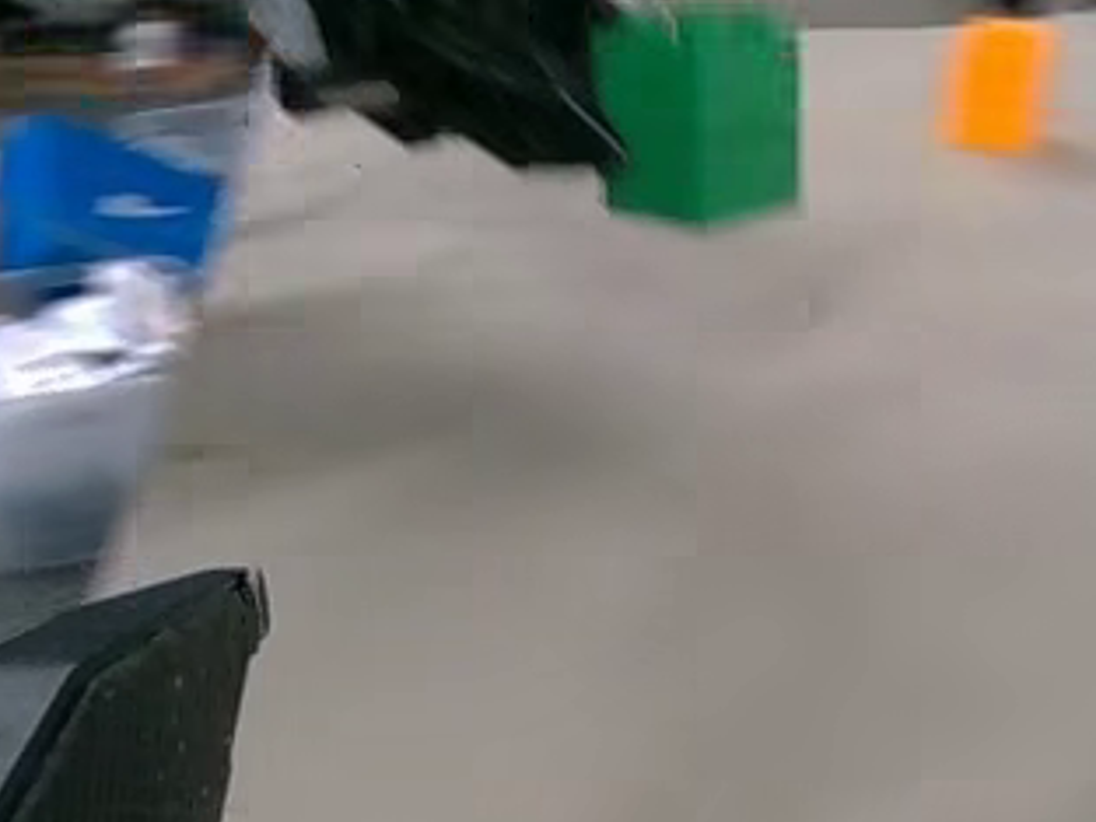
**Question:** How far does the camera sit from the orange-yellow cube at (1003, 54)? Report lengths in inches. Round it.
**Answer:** 20 in

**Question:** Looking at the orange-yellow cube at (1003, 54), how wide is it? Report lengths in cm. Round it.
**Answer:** 4 cm

